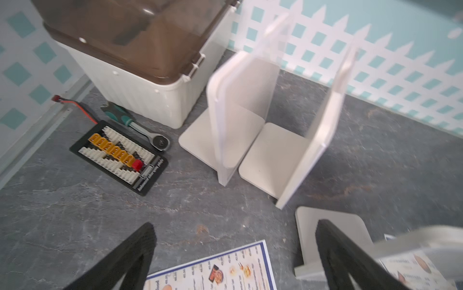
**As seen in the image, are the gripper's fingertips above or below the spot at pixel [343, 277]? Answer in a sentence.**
In the image, the gripper's fingertips are above the spot at pixel [343, 277].

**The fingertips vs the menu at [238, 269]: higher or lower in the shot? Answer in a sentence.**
In the shot, the fingertips appear higher than the menu at [238, 269].

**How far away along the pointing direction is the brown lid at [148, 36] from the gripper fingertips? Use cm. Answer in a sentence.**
The brown lid at [148, 36] lies ahead of the gripper tips, along the gripper axis, by 12.2 cm.

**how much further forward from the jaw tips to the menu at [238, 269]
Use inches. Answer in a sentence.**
The remaining forward travel before the fingers are even with the menu at [238, 269] is 3.2 in.

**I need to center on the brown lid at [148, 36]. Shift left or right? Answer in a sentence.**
To bring the tool in line with the brown lid at [148, 36], nudge it left.

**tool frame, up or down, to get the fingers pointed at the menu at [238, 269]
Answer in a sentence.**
For pointing at the menu at [238, 269], the required vertical shift in the gripper's own frame is down.

